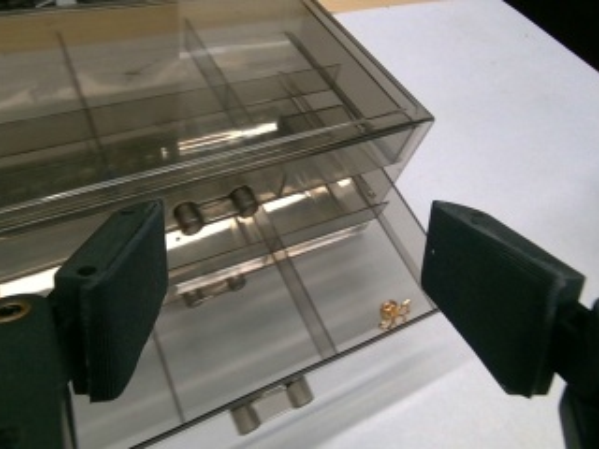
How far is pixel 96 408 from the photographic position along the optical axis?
0.191 meters

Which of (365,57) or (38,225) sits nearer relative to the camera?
(38,225)

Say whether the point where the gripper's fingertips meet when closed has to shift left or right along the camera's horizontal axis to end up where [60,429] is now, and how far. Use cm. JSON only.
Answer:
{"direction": "left", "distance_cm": 3.0}

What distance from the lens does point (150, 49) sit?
0.782 feet

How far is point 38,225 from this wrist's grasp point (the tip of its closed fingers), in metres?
0.094

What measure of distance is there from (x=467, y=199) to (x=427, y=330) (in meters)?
0.123

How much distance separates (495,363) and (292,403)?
0.353ft

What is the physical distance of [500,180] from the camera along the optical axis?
1.153ft

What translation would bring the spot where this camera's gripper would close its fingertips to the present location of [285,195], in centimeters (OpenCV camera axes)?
(-0.8, -1.6, 8.3)

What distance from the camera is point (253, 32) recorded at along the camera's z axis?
26.5 centimetres

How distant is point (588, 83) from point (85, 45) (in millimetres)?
519

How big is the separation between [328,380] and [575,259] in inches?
8.64

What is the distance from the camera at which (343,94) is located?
0.240 meters

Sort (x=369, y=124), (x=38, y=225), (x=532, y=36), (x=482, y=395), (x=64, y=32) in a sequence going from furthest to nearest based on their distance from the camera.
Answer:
(x=532, y=36)
(x=482, y=395)
(x=64, y=32)
(x=369, y=124)
(x=38, y=225)

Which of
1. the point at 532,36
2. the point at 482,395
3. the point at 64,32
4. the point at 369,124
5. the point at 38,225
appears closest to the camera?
the point at 38,225

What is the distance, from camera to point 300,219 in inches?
8.72

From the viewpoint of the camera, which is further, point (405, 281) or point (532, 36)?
point (532, 36)

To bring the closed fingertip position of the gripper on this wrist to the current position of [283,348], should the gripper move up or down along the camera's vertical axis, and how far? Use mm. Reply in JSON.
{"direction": "down", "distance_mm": 69}

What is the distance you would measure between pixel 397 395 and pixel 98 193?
0.191m

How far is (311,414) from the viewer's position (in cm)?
21.7

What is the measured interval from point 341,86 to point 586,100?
0.360 metres

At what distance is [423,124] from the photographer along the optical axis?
205 millimetres

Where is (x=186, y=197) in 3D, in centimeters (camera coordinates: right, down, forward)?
(-4.6, -1.1, 16.0)

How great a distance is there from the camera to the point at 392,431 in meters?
0.222

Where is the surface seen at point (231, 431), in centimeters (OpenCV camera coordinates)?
(-3.5, 10.5, 20.3)

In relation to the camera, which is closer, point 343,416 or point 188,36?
point 343,416

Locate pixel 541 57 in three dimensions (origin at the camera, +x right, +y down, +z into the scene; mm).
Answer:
(280, -195, 493)
